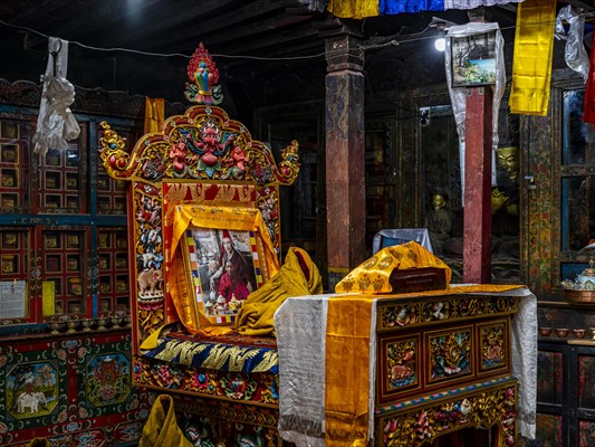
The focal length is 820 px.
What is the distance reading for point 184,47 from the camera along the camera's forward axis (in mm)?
7927

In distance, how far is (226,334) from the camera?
16.7 ft

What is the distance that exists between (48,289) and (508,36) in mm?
4629

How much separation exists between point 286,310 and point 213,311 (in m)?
1.31

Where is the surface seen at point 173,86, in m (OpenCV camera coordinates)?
(-1.32, -1.46, 8.69)

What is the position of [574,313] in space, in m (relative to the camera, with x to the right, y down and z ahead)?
(2.30, 0.75, 6.80)

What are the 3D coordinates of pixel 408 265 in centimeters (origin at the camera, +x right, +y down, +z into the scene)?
(60, 23, 446)

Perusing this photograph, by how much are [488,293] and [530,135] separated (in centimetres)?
313

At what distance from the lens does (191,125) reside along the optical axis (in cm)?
549

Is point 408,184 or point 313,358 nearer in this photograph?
point 313,358

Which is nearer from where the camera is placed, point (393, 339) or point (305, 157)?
point (393, 339)

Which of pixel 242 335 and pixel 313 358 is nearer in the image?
pixel 313 358

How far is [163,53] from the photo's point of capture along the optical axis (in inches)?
322

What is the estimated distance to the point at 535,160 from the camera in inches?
291

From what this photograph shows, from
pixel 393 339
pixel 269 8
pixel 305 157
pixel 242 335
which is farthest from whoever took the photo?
pixel 305 157

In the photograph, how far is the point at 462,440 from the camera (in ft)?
17.0

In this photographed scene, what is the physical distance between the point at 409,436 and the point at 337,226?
201 cm

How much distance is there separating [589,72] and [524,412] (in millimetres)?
2736

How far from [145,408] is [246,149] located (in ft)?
9.36

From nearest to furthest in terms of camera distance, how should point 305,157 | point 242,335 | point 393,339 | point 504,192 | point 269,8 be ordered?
point 393,339 → point 242,335 → point 269,8 → point 504,192 → point 305,157

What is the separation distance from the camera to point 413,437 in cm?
414

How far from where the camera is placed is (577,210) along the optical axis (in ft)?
23.7

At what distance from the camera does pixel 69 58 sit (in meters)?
7.80
